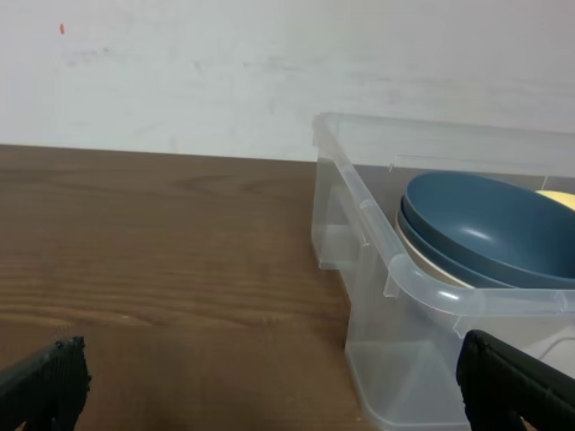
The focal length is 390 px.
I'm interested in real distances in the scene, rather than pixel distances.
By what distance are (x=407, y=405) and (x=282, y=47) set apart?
47.2 cm

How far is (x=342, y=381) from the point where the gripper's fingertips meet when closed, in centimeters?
21.7

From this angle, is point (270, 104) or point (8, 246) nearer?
point (8, 246)

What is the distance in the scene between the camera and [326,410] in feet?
0.87

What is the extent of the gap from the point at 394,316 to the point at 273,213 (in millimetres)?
282

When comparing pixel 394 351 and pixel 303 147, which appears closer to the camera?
pixel 394 351

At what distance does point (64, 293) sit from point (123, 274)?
0.05 m

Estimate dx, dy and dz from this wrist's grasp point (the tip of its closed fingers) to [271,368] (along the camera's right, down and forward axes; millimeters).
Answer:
(-6, 80, 194)

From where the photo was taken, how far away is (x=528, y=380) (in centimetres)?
7.2

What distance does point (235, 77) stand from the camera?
0.56m

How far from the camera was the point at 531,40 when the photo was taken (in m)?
0.59

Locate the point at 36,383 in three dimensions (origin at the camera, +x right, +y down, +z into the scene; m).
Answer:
(-0.049, 0.033, 0.073)

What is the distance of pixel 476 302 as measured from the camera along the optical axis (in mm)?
181

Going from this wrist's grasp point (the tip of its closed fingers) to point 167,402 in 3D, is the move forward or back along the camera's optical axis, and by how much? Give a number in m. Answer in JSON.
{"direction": "forward", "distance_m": 0.157}

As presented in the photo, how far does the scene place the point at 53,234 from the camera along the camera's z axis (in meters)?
0.39

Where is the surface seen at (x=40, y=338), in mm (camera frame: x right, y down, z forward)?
(-186, 92, 280)

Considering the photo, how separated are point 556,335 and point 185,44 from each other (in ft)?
1.70

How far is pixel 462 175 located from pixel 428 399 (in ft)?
0.76

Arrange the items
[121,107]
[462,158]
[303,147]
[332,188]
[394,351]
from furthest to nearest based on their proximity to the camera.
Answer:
[303,147] > [121,107] > [462,158] > [332,188] > [394,351]

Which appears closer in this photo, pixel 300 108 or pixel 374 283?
pixel 374 283

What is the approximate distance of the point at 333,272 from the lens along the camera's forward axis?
0.40 meters

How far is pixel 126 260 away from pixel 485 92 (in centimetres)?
57.7

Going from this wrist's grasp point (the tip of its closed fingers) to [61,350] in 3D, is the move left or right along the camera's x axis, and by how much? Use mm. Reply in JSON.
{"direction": "left", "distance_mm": 43}

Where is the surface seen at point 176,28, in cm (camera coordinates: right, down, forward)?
(-15.0, -25.3, 51.5)

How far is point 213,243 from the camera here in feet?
1.36

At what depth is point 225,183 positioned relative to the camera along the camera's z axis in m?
0.54

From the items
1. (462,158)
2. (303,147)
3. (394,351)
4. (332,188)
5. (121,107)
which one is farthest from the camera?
(303,147)
